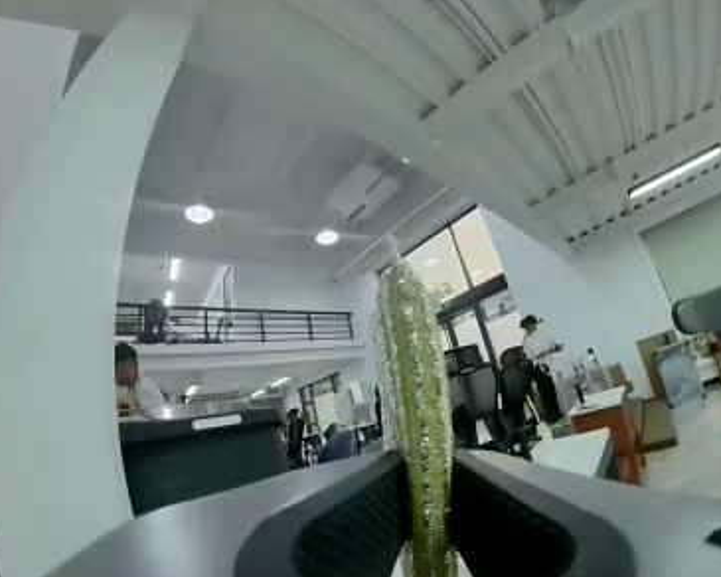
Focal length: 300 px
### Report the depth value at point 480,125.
1.95 m

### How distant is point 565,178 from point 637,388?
3.34 m

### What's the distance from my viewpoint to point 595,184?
2.52 m

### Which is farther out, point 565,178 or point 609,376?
point 609,376

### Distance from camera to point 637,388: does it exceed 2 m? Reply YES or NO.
YES

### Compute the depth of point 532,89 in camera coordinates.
1.65 m

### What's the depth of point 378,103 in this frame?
1.48 m

